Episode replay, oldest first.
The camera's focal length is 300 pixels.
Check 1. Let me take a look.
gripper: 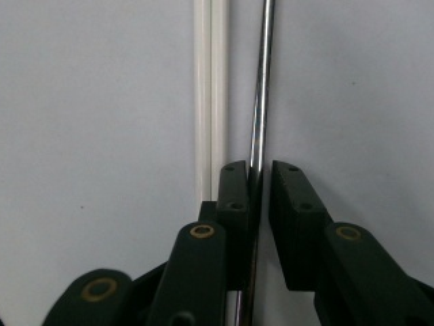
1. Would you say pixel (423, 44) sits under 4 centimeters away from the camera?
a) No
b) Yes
a
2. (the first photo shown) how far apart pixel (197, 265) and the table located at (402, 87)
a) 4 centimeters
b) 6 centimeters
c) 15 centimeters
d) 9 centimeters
d
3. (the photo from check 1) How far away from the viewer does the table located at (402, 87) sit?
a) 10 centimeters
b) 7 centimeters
a
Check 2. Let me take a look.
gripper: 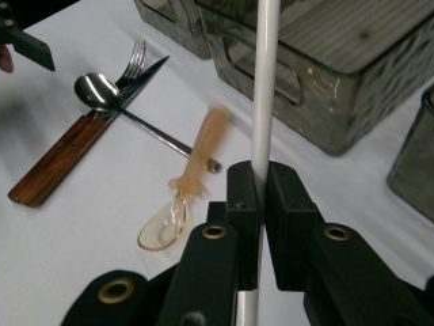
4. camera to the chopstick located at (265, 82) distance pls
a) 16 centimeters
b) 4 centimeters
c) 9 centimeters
c
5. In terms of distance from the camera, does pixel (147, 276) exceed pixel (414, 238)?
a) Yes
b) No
a
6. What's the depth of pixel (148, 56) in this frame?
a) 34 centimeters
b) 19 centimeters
a
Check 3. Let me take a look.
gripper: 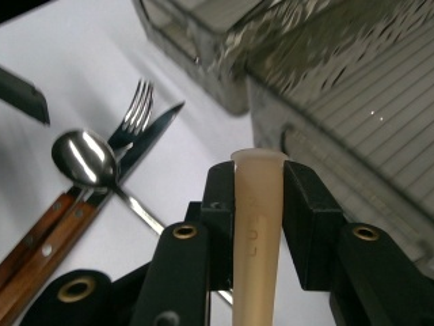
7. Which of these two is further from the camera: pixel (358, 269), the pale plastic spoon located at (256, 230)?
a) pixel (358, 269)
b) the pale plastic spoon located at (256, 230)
b
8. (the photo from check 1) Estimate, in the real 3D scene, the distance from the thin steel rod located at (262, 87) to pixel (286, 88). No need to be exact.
1 centimeter
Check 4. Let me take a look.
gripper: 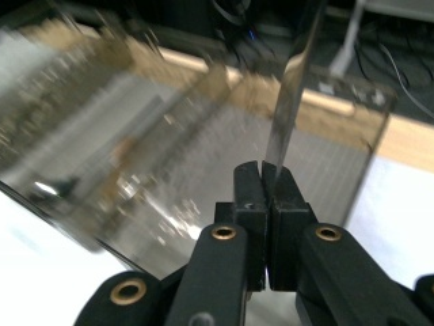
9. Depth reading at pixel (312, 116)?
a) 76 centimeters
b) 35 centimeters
b
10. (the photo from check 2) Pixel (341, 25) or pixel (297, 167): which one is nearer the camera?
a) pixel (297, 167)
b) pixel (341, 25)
a
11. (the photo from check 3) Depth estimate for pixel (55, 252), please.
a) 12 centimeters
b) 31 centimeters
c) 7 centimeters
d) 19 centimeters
d
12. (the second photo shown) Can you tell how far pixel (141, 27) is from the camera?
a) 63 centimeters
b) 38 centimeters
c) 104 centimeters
b
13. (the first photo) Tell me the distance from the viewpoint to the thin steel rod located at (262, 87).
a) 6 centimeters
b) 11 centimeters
b
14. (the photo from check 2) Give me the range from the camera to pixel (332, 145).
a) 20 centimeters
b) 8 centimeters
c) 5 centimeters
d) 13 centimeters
a
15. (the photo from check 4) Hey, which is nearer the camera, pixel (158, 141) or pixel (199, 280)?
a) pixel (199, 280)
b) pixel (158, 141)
a
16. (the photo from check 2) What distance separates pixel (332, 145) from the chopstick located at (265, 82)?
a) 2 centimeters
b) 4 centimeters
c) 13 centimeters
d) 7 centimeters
c
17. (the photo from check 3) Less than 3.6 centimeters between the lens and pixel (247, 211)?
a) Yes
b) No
b
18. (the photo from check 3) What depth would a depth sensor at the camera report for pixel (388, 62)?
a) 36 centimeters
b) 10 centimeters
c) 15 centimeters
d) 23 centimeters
d
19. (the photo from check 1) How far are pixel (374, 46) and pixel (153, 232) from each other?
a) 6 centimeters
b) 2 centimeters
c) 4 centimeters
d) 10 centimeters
d
